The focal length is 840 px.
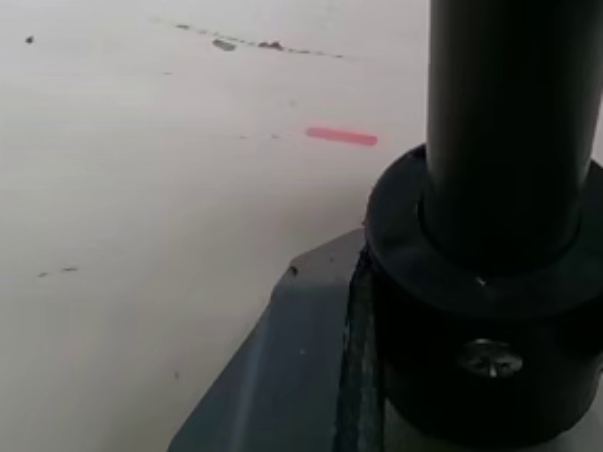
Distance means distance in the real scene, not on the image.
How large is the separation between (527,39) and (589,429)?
0.053 meters

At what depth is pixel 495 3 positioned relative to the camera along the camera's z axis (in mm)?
62

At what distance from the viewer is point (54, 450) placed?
0.099m

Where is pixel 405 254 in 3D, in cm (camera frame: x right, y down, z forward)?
(1.0, 0.3, 8.2)

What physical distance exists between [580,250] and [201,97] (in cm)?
7.5

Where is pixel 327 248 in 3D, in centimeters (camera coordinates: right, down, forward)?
(0.3, 0.2, 8.7)

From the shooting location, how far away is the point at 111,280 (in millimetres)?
114

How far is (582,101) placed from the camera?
6.7cm

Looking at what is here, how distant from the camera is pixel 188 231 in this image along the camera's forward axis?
0.118 metres

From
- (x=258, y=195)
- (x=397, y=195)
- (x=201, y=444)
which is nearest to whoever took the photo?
(x=201, y=444)

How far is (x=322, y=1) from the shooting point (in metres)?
0.153

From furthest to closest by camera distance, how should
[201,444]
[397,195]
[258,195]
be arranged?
[258,195] > [397,195] > [201,444]

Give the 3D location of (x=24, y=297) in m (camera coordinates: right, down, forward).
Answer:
(-0.035, 0.009, 0.114)

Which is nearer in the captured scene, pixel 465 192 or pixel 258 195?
pixel 465 192

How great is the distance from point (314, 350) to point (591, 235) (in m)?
0.030

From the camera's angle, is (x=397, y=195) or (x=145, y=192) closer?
(x=397, y=195)

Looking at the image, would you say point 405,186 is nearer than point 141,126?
Yes

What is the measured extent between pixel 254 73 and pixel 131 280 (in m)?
0.043

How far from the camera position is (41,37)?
14.9 cm

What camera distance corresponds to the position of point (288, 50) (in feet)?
0.470

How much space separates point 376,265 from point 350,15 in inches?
3.09

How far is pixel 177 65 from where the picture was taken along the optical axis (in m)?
0.142
